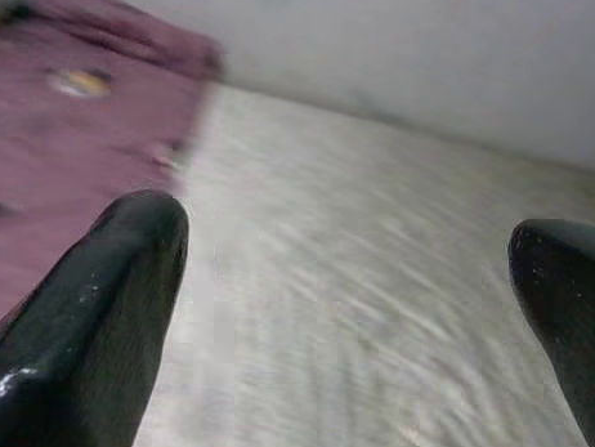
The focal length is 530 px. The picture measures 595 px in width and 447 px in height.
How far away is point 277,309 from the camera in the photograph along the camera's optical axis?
0.717 metres

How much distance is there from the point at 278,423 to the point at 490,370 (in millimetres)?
328

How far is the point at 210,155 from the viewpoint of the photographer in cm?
102.1

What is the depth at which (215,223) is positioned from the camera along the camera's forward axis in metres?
0.841

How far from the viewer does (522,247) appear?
0.097 m

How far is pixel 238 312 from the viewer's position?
694mm

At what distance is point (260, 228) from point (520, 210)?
69.5 cm

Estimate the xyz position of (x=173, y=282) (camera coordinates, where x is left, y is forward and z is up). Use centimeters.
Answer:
(2.3, 9.9, -1.1)

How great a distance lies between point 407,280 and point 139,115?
597 millimetres

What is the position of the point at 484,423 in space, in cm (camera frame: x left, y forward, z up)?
(-23.2, 64.5, -24.6)

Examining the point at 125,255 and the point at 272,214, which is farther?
the point at 272,214

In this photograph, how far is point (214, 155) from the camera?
102.6cm

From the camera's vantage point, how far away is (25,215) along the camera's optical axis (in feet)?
2.337

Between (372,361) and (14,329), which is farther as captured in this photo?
(372,361)

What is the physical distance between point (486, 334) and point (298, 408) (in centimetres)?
34.8

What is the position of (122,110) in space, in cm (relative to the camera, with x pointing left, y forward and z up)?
(34.0, 101.6, 22.2)

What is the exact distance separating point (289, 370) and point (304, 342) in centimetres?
5.4

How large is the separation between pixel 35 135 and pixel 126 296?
36.30 inches

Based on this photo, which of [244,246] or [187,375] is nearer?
[187,375]

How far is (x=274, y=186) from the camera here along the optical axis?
994 millimetres

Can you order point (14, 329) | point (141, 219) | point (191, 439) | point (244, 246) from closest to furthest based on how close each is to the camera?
point (14, 329) → point (141, 219) → point (191, 439) → point (244, 246)

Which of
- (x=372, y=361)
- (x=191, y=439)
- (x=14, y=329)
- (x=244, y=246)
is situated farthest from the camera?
(x=244, y=246)

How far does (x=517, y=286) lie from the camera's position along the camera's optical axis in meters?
0.101
